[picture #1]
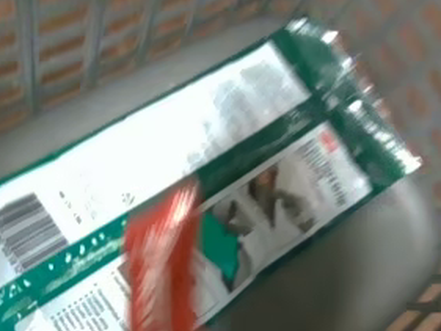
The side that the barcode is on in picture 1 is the left.
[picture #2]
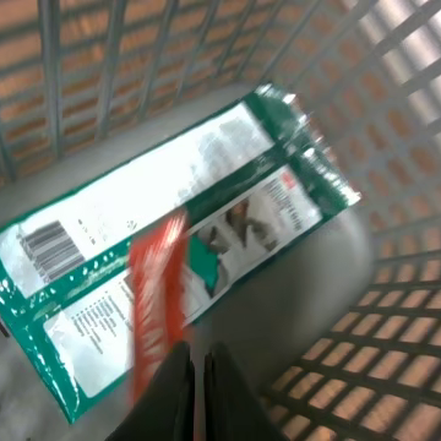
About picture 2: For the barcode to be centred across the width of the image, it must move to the right.
